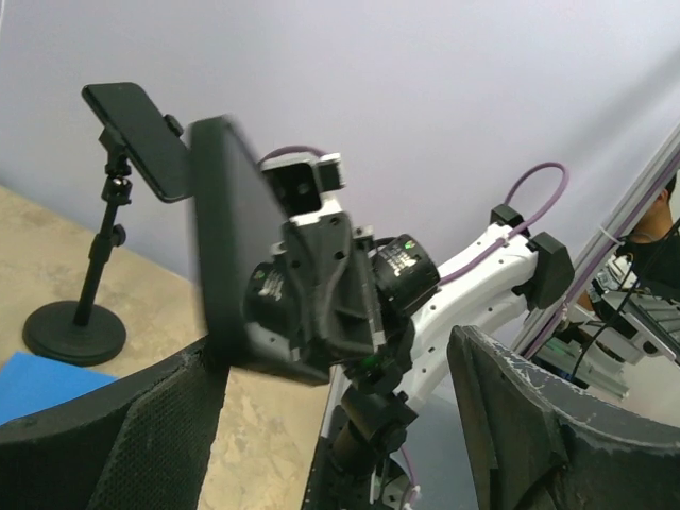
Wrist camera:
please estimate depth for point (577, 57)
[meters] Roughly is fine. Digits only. 0.66
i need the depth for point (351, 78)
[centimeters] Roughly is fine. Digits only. 72
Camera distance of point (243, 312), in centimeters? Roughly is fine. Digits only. 11
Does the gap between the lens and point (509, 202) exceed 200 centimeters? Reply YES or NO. NO
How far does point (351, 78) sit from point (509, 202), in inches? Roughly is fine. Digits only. 13
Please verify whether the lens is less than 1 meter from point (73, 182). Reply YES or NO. YES
